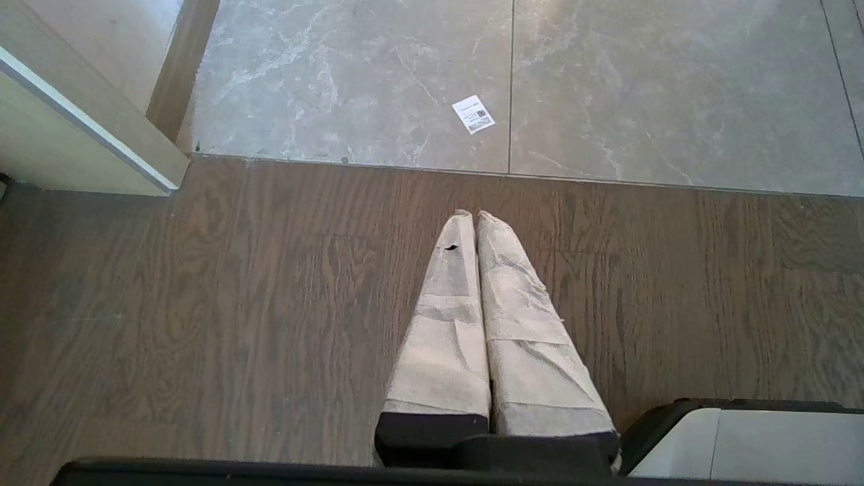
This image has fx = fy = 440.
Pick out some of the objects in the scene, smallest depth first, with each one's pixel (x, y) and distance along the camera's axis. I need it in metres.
1. wooden door: [63, 125]; 0.561 m
2. white paper label: [473, 114]; 0.803 m

